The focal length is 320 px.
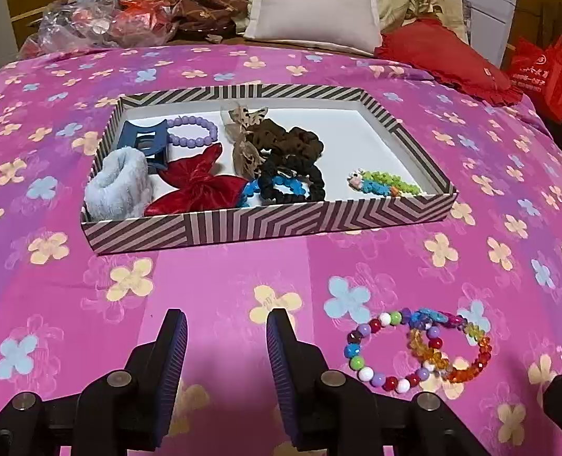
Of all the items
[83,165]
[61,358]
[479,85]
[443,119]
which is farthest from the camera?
[479,85]

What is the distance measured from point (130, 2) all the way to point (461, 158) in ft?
3.11

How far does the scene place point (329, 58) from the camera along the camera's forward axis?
620 millimetres

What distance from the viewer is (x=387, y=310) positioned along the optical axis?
226mm

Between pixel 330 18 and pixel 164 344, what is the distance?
96.0cm

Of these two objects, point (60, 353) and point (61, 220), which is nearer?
point (60, 353)

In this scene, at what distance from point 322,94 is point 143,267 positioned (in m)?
0.33

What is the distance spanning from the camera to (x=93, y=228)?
7.95 inches

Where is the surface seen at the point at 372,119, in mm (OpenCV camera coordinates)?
(128, -146, 408)

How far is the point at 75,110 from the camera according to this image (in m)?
0.40

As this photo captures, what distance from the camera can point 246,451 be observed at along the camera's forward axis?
150mm

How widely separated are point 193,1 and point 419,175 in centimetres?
81.5

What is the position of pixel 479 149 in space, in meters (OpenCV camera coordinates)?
(0.326, -0.125, 0.437)

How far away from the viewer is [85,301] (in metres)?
0.20

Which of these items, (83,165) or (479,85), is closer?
(83,165)

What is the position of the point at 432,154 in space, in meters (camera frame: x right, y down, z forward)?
(0.208, -0.098, 0.394)

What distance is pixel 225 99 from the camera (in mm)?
386

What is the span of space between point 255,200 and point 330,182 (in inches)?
3.16

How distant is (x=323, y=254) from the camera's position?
255 mm

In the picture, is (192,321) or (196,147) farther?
(196,147)

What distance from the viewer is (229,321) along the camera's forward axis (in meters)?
0.21

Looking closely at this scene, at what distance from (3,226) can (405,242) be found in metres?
0.39

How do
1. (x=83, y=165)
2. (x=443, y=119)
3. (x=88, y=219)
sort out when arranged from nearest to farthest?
1. (x=88, y=219)
2. (x=83, y=165)
3. (x=443, y=119)
